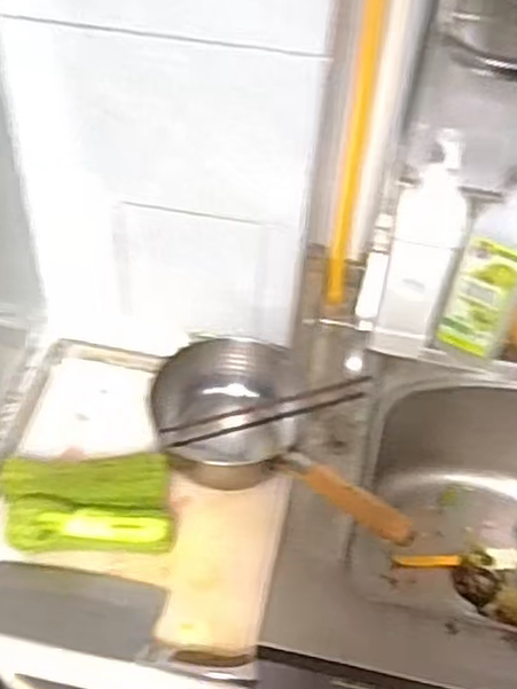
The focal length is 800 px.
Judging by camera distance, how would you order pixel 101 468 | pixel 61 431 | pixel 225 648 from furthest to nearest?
pixel 61 431 > pixel 101 468 > pixel 225 648

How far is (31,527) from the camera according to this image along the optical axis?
0.77 m

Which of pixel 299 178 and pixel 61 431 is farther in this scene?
pixel 61 431

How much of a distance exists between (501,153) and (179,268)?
418 mm

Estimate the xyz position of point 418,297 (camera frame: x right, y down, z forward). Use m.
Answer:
(0.195, -0.051, 1.028)

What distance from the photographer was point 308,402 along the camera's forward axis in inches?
36.44

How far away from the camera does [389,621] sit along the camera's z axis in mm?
825

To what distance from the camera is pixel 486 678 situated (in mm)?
780

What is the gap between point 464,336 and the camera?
1.06 metres

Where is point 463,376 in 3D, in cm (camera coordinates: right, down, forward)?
(26.6, 4.8, 107.5)

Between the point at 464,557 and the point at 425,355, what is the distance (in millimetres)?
293

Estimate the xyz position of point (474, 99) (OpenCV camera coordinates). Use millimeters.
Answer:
(249, -276, 1034)

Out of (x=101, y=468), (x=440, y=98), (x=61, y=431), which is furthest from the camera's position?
(x=440, y=98)

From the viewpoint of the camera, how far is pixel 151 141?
845mm

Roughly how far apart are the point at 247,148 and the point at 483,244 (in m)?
0.31

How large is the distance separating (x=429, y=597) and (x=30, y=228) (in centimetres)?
68.5

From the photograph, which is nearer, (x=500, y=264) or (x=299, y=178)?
(x=299, y=178)

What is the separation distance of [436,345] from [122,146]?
18.52 inches

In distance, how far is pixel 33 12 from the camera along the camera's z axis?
0.77m

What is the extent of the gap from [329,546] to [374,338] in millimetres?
291

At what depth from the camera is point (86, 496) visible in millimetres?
810

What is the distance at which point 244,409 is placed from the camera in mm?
943

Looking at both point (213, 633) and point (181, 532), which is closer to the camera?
point (213, 633)
